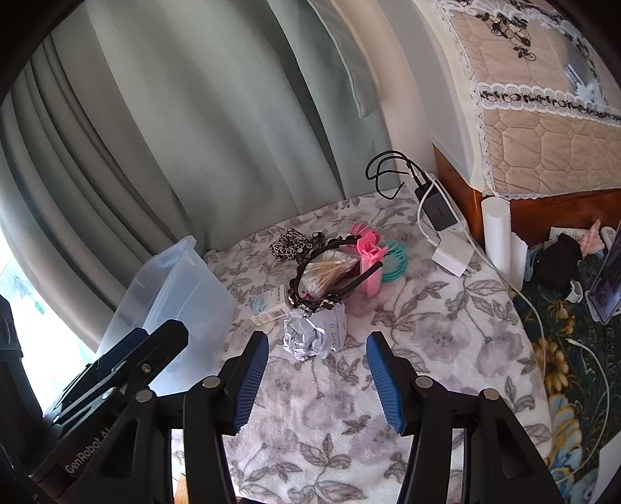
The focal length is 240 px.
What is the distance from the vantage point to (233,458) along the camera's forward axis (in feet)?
0.801

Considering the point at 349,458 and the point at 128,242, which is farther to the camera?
the point at 128,242

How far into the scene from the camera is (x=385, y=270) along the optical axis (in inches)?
14.03

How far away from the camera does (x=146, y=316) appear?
413 mm

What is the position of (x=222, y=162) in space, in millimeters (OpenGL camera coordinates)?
(-195, 235, -441)

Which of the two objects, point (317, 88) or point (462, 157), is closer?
point (462, 157)

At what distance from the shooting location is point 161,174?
0.458m

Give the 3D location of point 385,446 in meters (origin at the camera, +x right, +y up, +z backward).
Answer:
(0.075, -0.182, -0.196)

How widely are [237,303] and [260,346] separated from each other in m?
0.382

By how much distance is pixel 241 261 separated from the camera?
0.568m

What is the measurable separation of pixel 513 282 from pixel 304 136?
439 mm

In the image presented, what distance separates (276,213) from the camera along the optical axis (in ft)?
1.852

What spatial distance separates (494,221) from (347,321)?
24.2 centimetres

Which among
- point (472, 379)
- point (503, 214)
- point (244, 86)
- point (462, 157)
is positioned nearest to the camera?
point (472, 379)

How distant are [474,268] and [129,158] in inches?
29.15

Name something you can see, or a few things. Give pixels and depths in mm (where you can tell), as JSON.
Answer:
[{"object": "small white box", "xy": [270, 304], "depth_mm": 380}, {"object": "leopard scrunchie", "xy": [285, 242], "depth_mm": 478}, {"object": "clear plastic bin", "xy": [175, 295]}, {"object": "pink hair clip", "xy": [369, 264], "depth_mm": 281}, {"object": "crumpled paper ball", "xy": [313, 333]}]

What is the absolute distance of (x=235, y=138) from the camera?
0.420 meters

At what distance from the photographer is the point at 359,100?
304 mm
